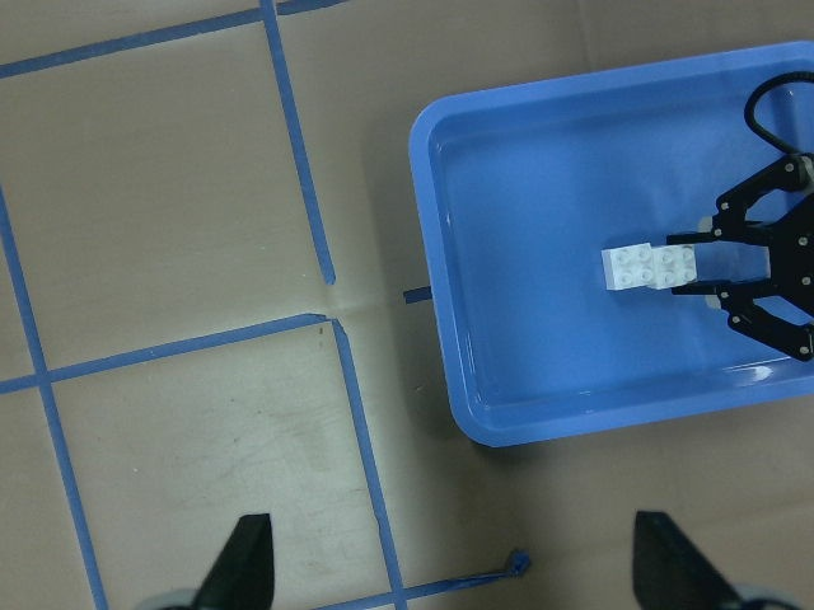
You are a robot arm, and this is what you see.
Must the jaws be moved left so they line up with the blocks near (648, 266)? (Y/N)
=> N
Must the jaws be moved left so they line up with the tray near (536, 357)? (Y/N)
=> N
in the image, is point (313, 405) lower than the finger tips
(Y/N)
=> N.
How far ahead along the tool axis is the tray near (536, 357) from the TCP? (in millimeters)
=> 316 millimeters more.
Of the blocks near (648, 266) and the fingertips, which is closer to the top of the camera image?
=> The blocks near (648, 266) is closer to the top edge than the fingertips.
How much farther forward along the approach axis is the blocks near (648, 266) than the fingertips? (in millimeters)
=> That'd be 301 millimeters.
